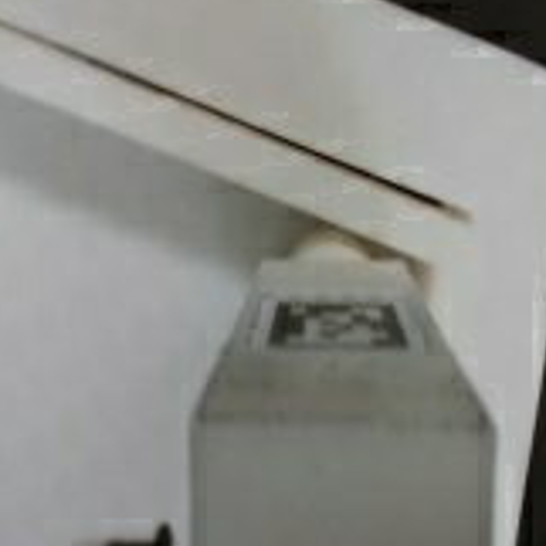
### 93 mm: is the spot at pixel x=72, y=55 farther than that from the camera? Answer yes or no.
yes

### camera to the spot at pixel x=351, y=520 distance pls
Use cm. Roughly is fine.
5

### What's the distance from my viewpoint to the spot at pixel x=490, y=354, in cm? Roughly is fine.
12

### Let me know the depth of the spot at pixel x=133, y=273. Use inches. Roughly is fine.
6

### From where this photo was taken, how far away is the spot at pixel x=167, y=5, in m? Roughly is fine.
0.12

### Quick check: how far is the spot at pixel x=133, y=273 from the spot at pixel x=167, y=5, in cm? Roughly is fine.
5

